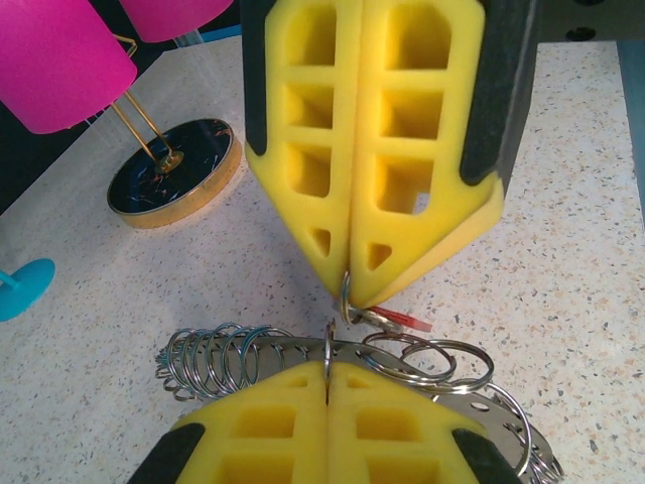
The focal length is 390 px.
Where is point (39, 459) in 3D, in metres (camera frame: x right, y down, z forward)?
(-0.194, 0.149, 0.267)

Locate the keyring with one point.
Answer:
(217, 357)

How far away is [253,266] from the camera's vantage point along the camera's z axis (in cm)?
31.5

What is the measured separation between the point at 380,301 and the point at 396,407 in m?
0.021

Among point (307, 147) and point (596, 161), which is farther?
point (596, 161)

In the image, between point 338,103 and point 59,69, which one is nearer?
point 338,103

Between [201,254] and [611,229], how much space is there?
303mm

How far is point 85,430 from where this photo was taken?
26.9 centimetres

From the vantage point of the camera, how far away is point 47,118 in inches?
9.45

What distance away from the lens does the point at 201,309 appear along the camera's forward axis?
30.4 centimetres

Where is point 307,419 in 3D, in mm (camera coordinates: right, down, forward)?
(-2, 30, 66)

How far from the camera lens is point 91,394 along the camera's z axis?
0.286 meters

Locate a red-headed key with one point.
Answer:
[406, 322]

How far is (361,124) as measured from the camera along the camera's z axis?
69 mm

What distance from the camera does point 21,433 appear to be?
285 mm

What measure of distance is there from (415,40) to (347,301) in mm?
50

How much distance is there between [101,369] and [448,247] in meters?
0.312

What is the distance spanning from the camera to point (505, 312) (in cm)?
22.5
